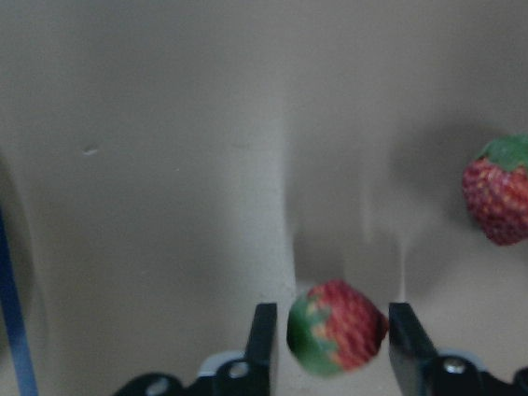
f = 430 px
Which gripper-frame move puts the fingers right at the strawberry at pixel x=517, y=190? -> Right: 5.2 cm, up: 5.6 cm, back: 2.8 cm
